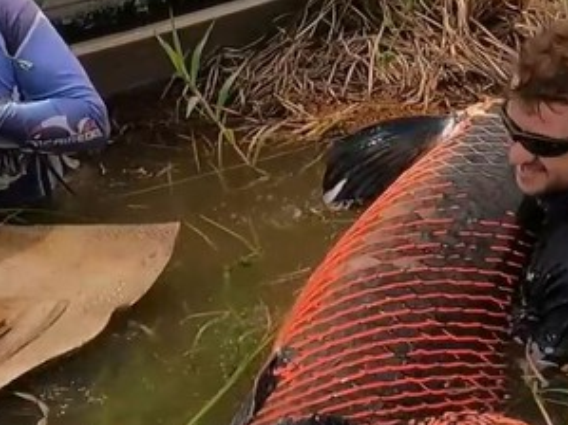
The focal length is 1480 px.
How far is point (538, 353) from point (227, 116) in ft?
7.58

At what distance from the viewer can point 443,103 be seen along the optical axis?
5781 millimetres

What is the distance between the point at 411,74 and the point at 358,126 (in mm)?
382

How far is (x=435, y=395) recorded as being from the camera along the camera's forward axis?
3295 mm

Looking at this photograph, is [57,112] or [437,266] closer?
[437,266]

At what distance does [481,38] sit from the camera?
235 inches

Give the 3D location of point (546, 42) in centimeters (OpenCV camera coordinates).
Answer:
(66, -43, 373)

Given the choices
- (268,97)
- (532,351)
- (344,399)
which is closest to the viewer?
(344,399)

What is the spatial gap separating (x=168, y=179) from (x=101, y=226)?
71 cm

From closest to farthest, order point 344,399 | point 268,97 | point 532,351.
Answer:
point 344,399, point 532,351, point 268,97

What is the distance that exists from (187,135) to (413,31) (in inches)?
41.6

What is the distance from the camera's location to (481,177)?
395 centimetres

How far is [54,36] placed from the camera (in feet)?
15.5

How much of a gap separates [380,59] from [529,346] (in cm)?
236

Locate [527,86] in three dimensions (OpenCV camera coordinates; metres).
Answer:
(0.62, -0.32, 3.74)

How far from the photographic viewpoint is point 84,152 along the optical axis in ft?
16.6

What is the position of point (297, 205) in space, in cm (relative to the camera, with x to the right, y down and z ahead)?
(5, -2, 512)

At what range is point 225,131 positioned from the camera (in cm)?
560

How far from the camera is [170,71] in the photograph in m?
5.85

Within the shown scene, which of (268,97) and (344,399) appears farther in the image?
(268,97)

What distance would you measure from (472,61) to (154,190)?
1.44 metres

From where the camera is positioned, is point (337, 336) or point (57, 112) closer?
point (337, 336)

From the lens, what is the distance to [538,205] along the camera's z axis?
12.8 feet
